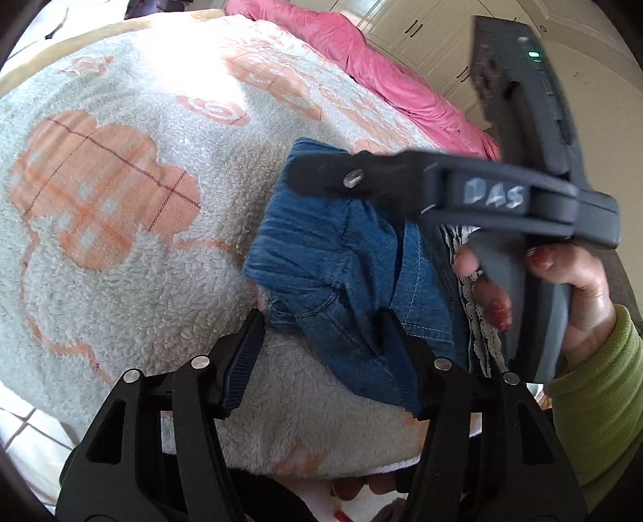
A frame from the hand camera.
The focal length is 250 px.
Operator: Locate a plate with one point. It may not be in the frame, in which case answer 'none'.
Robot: none
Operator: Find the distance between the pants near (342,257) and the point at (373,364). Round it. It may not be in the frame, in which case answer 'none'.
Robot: 0.05 m
